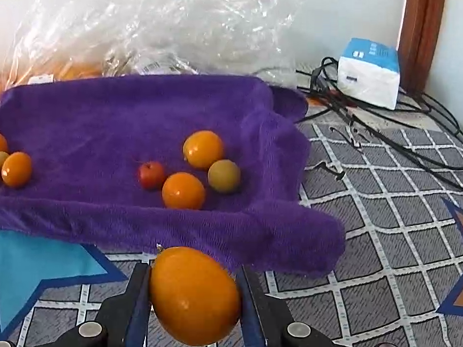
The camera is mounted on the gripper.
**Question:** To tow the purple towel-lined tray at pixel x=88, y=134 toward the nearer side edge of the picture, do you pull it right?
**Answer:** No.

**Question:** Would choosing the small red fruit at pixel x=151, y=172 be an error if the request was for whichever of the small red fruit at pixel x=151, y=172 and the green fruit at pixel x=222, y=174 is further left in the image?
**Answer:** No.

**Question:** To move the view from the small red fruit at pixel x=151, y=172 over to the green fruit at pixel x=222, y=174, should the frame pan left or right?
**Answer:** Right.

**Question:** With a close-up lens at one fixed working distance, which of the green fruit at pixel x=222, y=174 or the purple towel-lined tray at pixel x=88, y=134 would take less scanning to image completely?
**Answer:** The green fruit.

